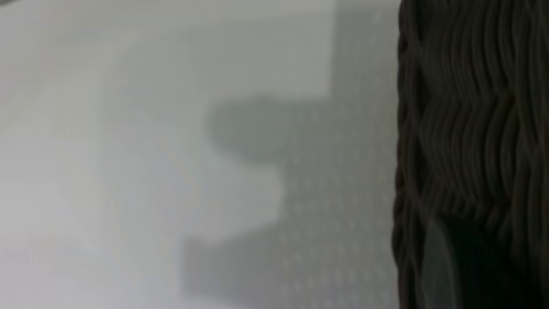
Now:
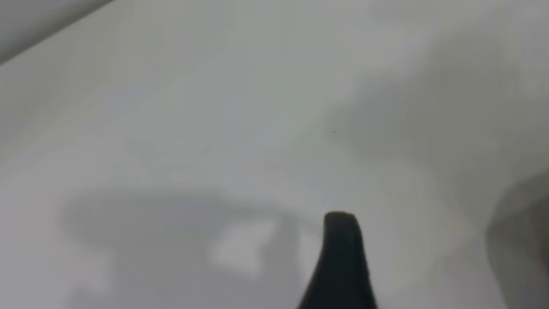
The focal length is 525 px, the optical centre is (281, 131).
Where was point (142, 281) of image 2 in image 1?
[140, 291]
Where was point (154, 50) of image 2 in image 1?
[225, 1]
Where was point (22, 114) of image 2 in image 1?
[53, 52]
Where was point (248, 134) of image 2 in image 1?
[318, 139]
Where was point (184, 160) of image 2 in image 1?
[227, 153]
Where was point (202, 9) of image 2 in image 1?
out of view
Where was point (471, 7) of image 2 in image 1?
out of view
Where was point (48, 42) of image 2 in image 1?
out of view
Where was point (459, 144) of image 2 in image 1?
out of view
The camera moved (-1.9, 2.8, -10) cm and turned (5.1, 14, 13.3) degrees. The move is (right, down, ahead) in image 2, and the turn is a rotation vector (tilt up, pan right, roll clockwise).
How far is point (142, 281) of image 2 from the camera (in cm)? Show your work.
Same point in image 1: (140, 291)
Lens distortion: small
Corrected for the turn = (140, 291) rotated by (-5.1, -14, -13.3) degrees = (37, 410)
Disparity in y = 410 - 281 = 129 px
Pixels from centre = 410 - 131 = 279 px
Depth = (focal length * move down - pixels from centre * move ahead) / disparity = (525 * 2.8 - 279 * (-10)) / 129 = (1470 - (-2790)) / 129 = 4260 / 129 = 33.0 cm
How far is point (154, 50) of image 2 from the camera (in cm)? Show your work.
Same point in image 1: (225, 1)
Lens distortion: small
Corrected for the turn = (225, 1) rotated by (-5.1, -14, -13.3) degrees = (67, 75)
Disparity in x = 67 - 154 = -87 px
Pixels from centre = 67 - 281 = -214 px
Depth = (focal length * move right - pixels from centre * move ahead) / disparity = (525 * (-1.9) - (-214) * (-10)) / (-87) = (-997.5 - 2140) / (-87) = -3137.5 / (-87) = 36.1 cm
